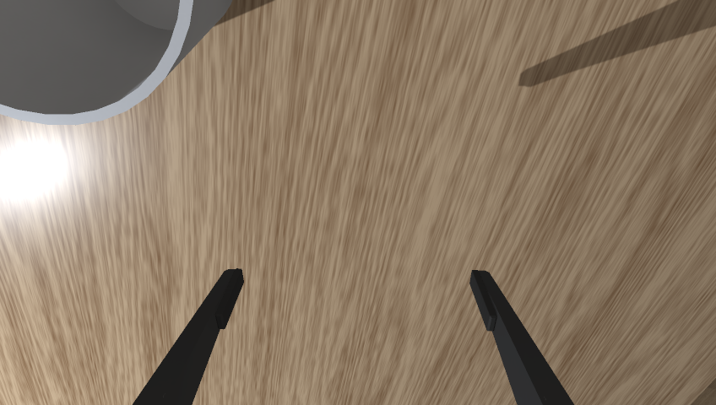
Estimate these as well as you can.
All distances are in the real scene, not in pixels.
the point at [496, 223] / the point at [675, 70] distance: 0.109 metres
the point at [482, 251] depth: 0.235 metres
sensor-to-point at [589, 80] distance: 0.187 metres
